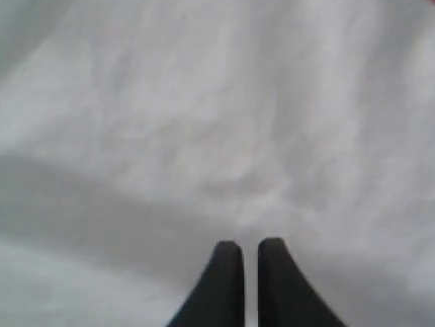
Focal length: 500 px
Q1. How much distance separates the camera from the point at (267, 18)?
A1. Depth: 0.147 m.

Q2. Camera distance of the point at (375, 11)?
A2. The camera is 0.139 m from the point at (375, 11).

Q3. In the actual world, the point at (19, 161) is how far from the point at (429, 314)?
A3. Somewhere around 0.144 m.

Q4. Estimate depth: the point at (271, 38).
A4. Roughly 0.148 m from the viewpoint.

Q5. I'd like the distance from the camera to the point at (429, 314).
A5. It's about 0.156 m away.

Q6. Compute the depth of the point at (12, 52) in camera coordinates.
A6. Approximately 0.168 m.

Q7. Depth estimate for the point at (207, 143), please.
A7. Estimated at 0.161 m.

